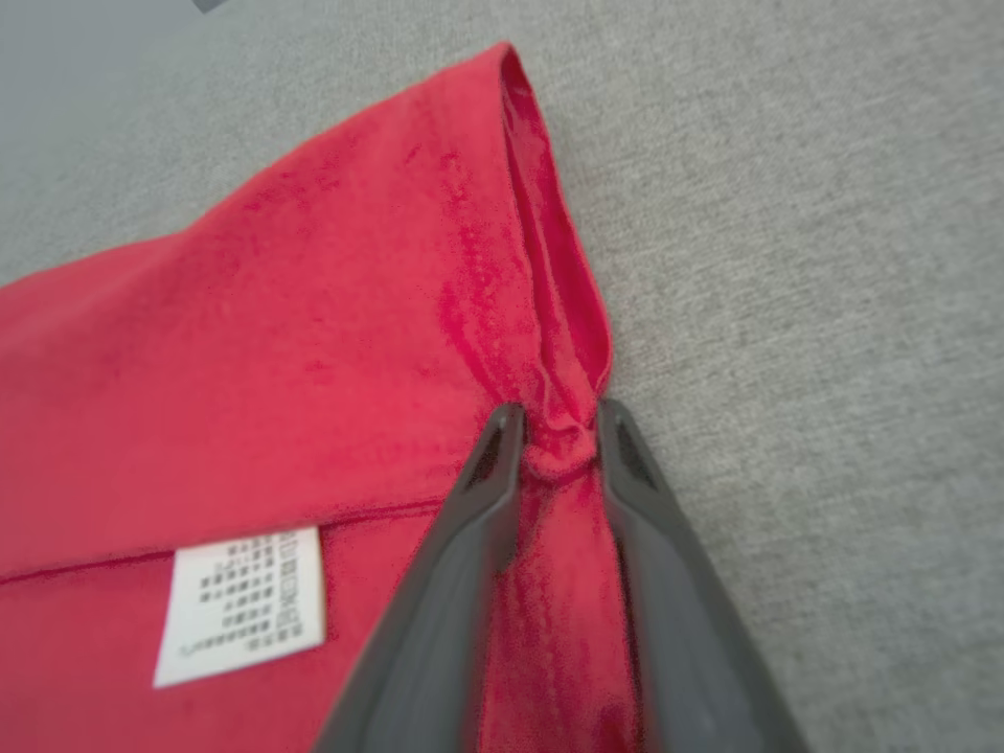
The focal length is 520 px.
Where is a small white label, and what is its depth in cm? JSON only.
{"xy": [249, 582], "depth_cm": 9.6}
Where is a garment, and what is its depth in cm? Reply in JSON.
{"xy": [230, 383], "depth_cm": 11.4}
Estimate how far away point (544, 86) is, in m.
0.14
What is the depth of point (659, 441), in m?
0.09
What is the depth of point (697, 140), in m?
0.11
